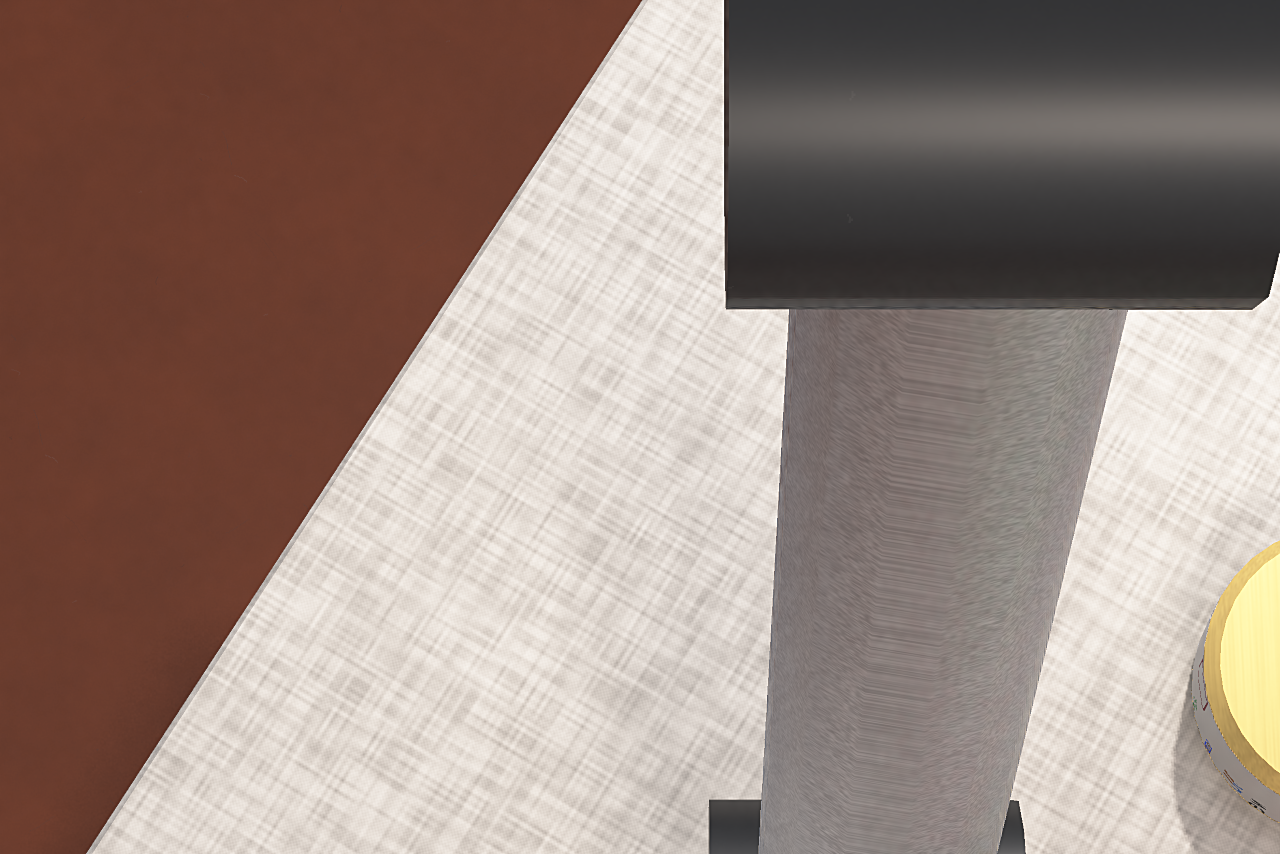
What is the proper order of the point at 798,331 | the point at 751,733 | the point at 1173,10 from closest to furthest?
the point at 1173,10 < the point at 798,331 < the point at 751,733

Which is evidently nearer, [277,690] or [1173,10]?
[1173,10]

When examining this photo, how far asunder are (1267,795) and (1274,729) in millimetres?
20

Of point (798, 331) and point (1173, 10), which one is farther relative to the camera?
point (798, 331)

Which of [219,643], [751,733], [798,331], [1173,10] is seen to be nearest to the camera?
[1173,10]

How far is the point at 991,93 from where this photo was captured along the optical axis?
52.5cm

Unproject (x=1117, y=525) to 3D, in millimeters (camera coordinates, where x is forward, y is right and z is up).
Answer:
(1104, 139, -29)

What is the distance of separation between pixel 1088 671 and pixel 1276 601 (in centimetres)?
6.2

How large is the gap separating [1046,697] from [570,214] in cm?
20.3

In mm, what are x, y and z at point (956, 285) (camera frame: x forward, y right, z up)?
(546, 46, 20)

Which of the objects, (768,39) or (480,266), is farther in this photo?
(480,266)

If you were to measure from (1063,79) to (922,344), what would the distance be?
0.073 m

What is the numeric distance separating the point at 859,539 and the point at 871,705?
0.250ft

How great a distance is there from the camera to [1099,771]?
108.1 cm

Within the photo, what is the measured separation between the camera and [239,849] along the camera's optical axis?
1.076 metres

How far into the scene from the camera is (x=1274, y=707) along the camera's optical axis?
105.0 centimetres

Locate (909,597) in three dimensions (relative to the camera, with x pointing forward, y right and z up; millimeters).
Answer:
(680, 48, -31)

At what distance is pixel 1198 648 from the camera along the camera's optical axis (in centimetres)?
108.1

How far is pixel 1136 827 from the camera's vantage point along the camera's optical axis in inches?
42.34

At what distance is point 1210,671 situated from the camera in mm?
1056

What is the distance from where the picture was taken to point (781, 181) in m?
0.530

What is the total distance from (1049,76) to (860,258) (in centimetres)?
3.9

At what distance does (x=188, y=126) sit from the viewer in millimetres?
1986
